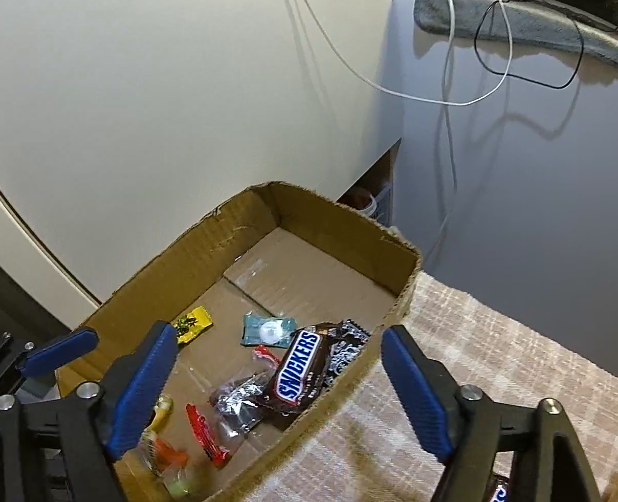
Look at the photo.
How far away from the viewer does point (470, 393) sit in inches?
The distance from the camera to point (470, 393) is 2.9 in.
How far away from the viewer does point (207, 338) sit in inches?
The distance from the camera to point (207, 338) is 9.8 in.
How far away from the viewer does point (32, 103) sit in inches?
The distance from the camera to point (32, 103) is 5.7 in.
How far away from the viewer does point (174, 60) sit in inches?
The distance from the camera to point (174, 60) is 8.8 in.
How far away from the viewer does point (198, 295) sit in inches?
The distance from the camera to point (198, 295) is 10.9 in.
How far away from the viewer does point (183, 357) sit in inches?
The distance from the camera to point (183, 357) is 9.4 in.
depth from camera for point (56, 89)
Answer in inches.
In this image, the depth of point (56, 89) is roughly 6.1 in.
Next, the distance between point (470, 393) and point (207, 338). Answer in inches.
The vector from point (470, 393) to point (207, 338) has a length of 8.7 in.
